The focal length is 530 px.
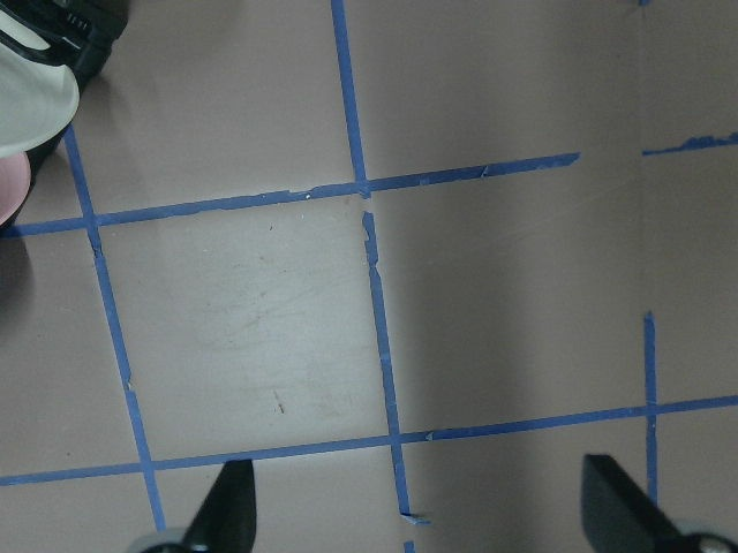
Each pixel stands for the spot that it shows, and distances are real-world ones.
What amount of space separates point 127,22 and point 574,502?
59.1 cm

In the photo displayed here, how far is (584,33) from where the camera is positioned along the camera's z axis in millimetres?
430

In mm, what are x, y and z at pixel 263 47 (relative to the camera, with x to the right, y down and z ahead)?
(-89, -189, 437)

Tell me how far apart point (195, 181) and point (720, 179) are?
0.447m

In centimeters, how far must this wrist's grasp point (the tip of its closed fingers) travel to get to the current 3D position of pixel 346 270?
32.4

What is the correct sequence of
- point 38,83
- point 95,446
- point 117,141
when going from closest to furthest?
point 38,83 → point 117,141 → point 95,446

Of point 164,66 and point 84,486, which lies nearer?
point 164,66

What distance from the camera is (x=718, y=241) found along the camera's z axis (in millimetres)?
465

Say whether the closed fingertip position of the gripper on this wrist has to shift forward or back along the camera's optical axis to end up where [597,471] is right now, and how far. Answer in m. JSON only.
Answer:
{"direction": "back", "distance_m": 0.026}

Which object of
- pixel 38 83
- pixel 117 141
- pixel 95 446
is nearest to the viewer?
pixel 38 83

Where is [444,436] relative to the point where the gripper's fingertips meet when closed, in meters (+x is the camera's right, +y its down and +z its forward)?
(0.056, 0.093, 0.349)

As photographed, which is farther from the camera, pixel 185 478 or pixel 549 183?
pixel 185 478

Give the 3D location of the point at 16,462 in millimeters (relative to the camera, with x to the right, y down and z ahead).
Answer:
(-347, 180, 519)

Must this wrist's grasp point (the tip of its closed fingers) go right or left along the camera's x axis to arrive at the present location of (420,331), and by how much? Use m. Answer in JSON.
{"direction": "right", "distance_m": 0.032}

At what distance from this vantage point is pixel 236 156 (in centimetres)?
45.6

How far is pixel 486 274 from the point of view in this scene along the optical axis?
0.475 m

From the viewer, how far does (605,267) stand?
472 millimetres

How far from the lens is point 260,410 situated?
0.505 meters

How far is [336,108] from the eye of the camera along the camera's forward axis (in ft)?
1.467

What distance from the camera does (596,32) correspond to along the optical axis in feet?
1.410

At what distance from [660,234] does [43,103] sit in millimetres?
514

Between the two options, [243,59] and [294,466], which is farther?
[294,466]

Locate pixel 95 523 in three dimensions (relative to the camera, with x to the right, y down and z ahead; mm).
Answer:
(-277, 245, 532)

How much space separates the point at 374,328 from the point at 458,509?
0.203 metres

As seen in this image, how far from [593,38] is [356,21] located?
7.53 inches

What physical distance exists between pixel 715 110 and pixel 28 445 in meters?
0.690

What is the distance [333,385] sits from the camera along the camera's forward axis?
0.499 meters
